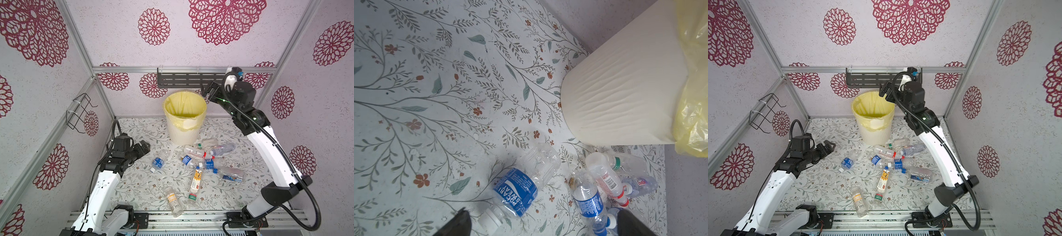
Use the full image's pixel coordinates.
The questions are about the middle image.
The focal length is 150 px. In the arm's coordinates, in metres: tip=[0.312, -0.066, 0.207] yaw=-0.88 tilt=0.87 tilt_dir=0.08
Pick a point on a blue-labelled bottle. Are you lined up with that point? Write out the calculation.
Blue-labelled bottle: at (516, 191)
Where the gripper would land, going straight down: (474, 186)
Offset right in the picture ≈ 0.047 m
Offset up in the picture ≈ -0.005 m
Picture right, in the arm's axes = (cos(yaw), sin(yaw)) = (cos(-0.88), sin(-0.88)) = (0.637, -0.771)
Picture up, in the arm's axes = (-sin(yaw), cos(yaw)) = (0.771, 0.637)
Move = offset right · picture right + offset up · picture up = 0.047 · (0.637, -0.771) + (-0.005) · (0.771, 0.637) = (0.026, -0.039) m
Goal = tip + move = (0.312, -0.066) + (0.026, -0.039) = (0.338, -0.105) m
Length of the move = √(0.026² + (-0.039)²) = 0.047 m
Lined up (within 0.02 m)? 0.047 ≥ 0.02, so no
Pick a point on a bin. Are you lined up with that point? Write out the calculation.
Bin: at (625, 89)
Where the gripper would land, going straight down: (474, 186)
Offset right in the picture ≈ 0.186 m
Offset up in the picture ≈ 0.147 m
Picture right, in the arm's axes = (cos(yaw), sin(yaw)) = (cos(-0.88), sin(-0.88)) = (0.637, -0.771)
Picture up, in the arm's axes = (-sin(yaw), cos(yaw)) = (0.771, 0.637)
Move = offset right · picture right + offset up · picture up = 0.186 · (0.637, -0.771) + 0.147 · (0.771, 0.637) = (0.232, -0.050) m
Goal = tip + move = (0.312, -0.066) + (0.232, -0.050) = (0.544, -0.116) m
Length of the move = √(0.232² + (-0.050)²) = 0.237 m
Lined up (within 0.02 m)? 0.237 ≥ 0.02, so no
